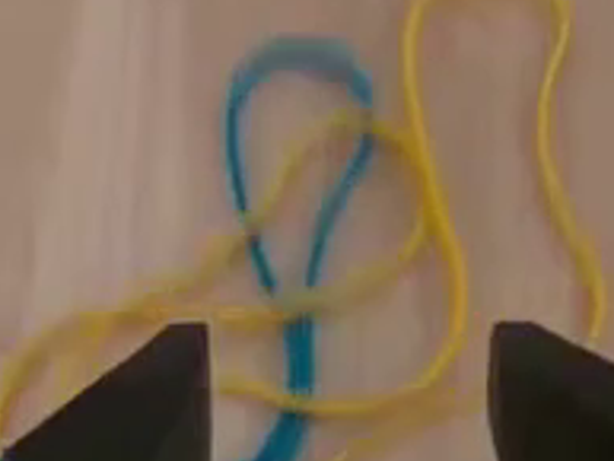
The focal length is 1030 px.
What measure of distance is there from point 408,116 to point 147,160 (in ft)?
0.16

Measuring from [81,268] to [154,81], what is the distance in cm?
3.8

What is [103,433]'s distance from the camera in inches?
3.06

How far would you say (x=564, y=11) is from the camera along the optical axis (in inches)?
7.79

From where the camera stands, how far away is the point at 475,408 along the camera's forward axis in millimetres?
171

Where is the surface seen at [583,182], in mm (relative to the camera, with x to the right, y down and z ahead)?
(49, -9, 186)

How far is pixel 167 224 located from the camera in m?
0.18

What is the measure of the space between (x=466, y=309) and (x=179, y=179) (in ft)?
0.18

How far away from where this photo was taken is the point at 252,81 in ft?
0.63

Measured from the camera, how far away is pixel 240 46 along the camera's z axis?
0.19 m

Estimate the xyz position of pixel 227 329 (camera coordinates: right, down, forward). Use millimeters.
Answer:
(-14, 17, 174)

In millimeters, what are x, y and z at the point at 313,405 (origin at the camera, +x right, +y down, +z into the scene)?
(1, 29, 170)

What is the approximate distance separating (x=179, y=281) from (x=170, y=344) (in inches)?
3.10

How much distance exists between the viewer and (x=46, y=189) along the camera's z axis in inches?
7.15

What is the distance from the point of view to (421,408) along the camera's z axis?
17.1 centimetres

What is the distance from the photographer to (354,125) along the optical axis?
0.618 feet

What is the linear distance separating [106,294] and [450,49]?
0.256 ft
